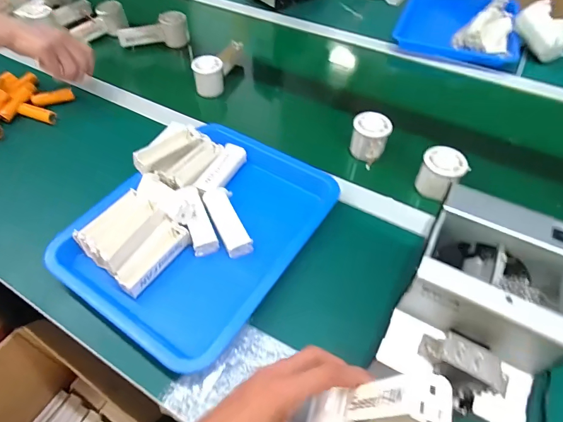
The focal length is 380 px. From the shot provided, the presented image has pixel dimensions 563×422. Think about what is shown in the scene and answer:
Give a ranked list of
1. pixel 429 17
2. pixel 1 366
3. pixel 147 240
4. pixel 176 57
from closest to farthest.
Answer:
1. pixel 147 240
2. pixel 1 366
3. pixel 176 57
4. pixel 429 17

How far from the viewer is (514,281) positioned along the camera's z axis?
0.384 meters

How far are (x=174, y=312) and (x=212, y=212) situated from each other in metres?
0.140

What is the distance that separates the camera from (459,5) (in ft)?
3.471

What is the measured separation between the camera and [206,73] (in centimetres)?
69.8

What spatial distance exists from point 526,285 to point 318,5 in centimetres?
96.2

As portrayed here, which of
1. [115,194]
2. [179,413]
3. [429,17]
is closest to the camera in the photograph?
[179,413]

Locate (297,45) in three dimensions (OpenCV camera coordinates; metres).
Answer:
(0.044, -0.490, 1.118)

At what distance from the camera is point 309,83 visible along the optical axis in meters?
1.202

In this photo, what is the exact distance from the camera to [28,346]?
75.6 centimetres

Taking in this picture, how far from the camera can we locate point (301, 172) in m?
0.576

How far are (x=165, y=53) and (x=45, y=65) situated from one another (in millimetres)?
319

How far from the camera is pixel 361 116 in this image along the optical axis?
0.617 meters

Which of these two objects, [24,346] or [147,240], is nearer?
[147,240]

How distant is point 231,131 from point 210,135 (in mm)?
37

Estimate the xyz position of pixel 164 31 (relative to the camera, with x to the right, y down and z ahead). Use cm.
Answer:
(-27.3, -41.5, 85.4)

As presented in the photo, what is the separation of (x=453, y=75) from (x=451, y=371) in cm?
92.2

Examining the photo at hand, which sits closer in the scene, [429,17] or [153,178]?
[153,178]

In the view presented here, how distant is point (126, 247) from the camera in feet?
1.449

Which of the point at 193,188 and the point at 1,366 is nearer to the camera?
the point at 193,188

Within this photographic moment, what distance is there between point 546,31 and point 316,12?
54.8 cm

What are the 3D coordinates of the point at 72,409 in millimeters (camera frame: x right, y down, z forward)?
(-522, 495, 903)

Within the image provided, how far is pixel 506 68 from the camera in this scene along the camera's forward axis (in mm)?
865
